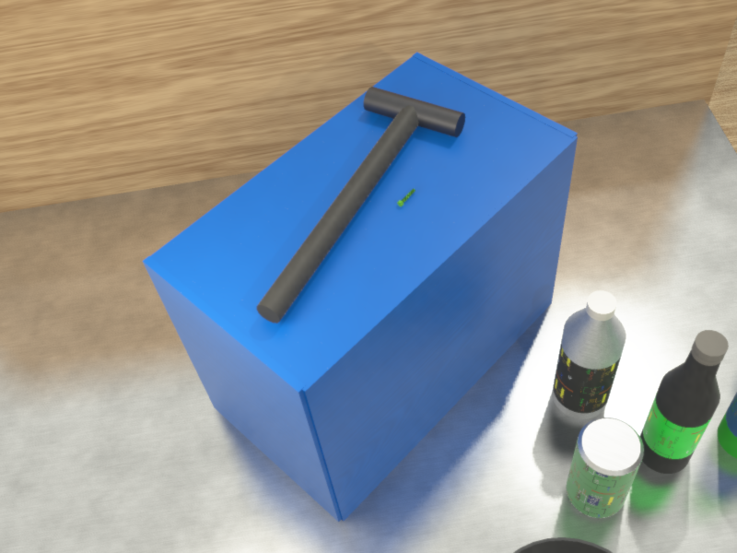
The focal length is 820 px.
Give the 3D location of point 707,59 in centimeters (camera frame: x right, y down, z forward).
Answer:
(51.6, -33.1, 124.9)

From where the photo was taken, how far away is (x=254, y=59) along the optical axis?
1.136 metres

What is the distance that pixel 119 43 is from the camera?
1087 millimetres

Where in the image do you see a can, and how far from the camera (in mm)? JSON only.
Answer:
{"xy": [603, 466], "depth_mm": 827}

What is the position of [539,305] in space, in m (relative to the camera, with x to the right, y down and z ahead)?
(0.222, 0.038, 1.064)

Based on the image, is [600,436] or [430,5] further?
[430,5]

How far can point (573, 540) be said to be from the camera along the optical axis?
81.2 cm

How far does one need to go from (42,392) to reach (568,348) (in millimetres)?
680

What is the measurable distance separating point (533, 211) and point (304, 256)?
269 millimetres

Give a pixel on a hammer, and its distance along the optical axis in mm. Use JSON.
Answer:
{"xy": [357, 190], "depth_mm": 810}

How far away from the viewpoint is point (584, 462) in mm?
838

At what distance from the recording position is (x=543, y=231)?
93.4cm

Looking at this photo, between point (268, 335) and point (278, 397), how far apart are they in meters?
0.065

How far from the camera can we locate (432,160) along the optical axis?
859mm

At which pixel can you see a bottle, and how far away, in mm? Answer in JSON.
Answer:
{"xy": [684, 405], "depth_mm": 830}

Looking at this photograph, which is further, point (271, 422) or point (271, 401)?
point (271, 422)

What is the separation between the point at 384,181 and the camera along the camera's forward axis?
2.779 ft

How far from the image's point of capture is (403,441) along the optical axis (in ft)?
3.121

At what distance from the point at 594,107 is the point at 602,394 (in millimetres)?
537

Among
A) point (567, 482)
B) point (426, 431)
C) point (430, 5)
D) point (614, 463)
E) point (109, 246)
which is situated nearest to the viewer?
point (614, 463)
